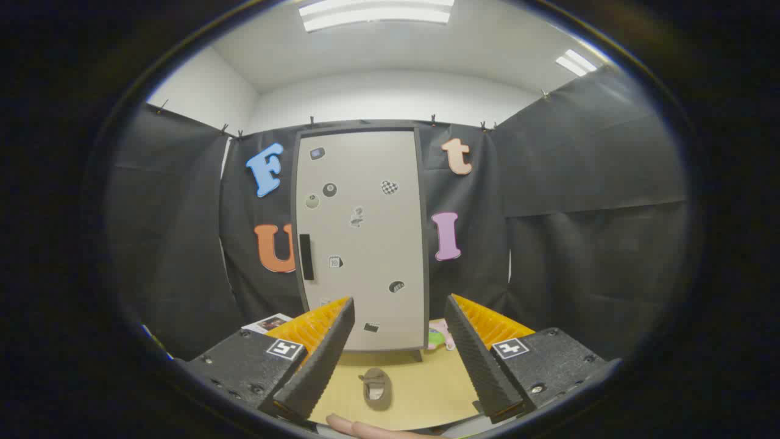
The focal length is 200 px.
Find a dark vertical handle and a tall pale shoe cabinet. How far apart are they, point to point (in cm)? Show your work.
Dark vertical handle: at (306, 256), depth ≈ 52.2 cm
Tall pale shoe cabinet: at (361, 238), depth ≈ 53.6 cm
Difference across the image ≈ 16.8 cm
Depth difference = 53.6 − 52.2 = 1.4 cm
Total distance = √(difference across the image² + depth difference²) = √(16.8² + 1.4²) = 16.9 cm
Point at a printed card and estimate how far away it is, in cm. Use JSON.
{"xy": [268, 322], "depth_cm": 69.6}
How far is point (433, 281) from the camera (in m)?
1.21
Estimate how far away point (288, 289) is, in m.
1.01
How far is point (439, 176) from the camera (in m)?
1.18
